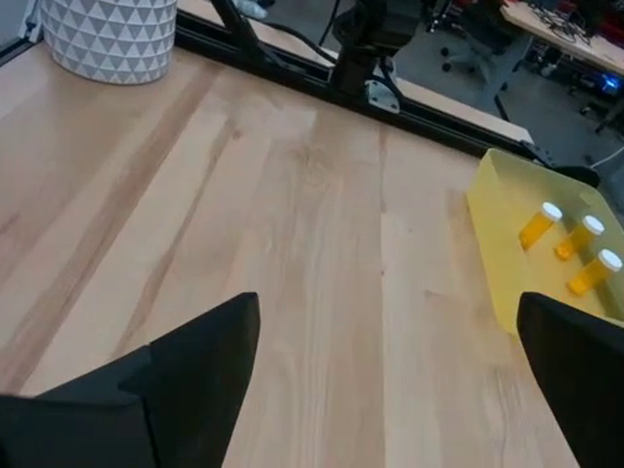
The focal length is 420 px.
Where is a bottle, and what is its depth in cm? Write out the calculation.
Pixel: (589, 228)
Endpoints: (559, 258), (597, 220)
Apparent size = sqrt((597 - 559)^2 + (258 - 220)^2) = 54 px
Actual size: about 6.6 cm
Distance from the camera = focal length * actual size / apparent size = 420 * 6.6 / 54 = 51.3 cm
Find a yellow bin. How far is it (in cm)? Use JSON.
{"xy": [515, 183], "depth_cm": 57.7}
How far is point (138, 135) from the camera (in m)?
0.42
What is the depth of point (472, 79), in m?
3.52
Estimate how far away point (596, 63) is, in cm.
223.1
